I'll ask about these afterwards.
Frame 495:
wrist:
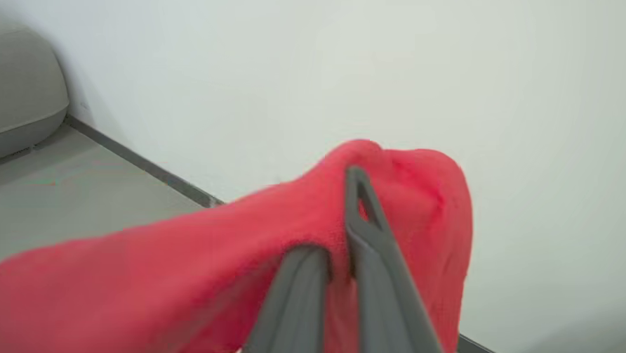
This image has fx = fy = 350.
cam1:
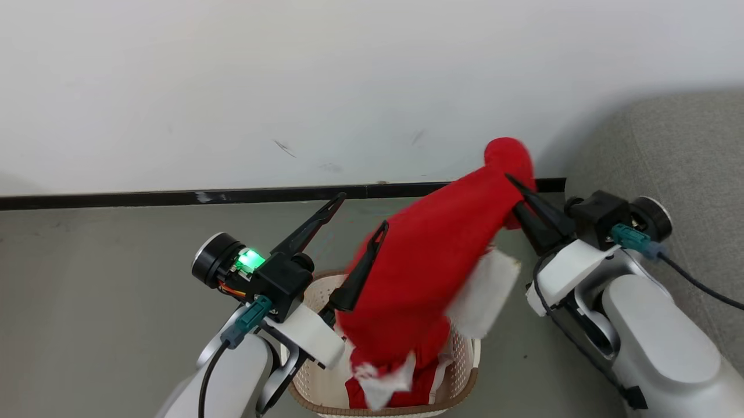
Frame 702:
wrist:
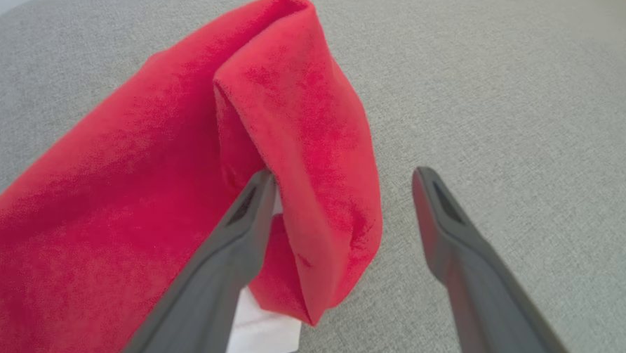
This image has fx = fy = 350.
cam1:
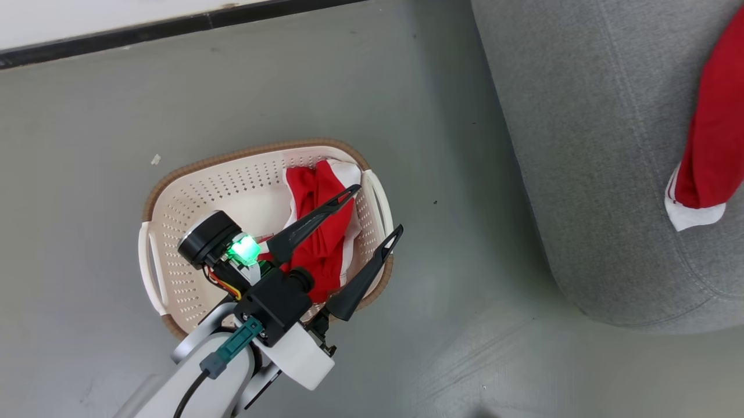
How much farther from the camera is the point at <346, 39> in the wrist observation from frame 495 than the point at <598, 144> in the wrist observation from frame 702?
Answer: 186 mm.
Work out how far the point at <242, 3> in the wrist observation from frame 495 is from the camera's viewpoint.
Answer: 569 mm.
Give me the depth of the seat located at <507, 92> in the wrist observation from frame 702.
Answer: 308 mm.
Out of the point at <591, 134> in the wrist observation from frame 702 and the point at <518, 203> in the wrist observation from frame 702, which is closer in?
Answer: The point at <518, 203> in the wrist observation from frame 702.
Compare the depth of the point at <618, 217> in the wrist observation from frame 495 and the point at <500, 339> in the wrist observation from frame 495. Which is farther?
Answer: The point at <500, 339> in the wrist observation from frame 495.
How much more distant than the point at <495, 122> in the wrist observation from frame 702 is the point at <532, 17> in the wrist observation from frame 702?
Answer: 147 mm.
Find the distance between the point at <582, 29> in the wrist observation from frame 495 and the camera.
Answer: 317 mm.
